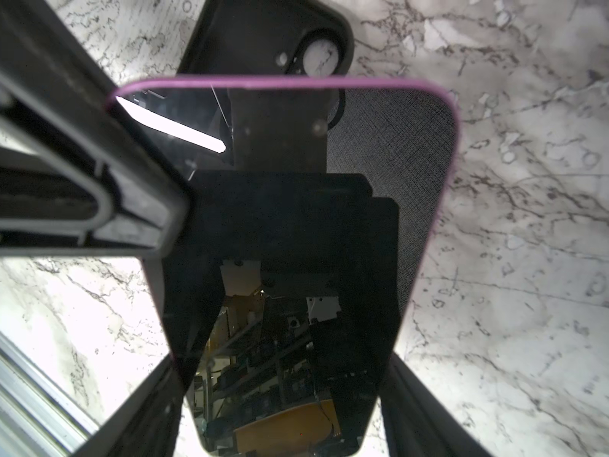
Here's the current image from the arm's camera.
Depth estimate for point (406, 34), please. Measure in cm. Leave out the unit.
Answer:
11.4
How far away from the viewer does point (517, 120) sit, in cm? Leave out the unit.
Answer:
11.4
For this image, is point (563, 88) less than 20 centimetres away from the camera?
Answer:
yes
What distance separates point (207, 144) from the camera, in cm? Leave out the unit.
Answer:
5.8
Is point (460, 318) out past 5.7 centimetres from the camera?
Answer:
yes
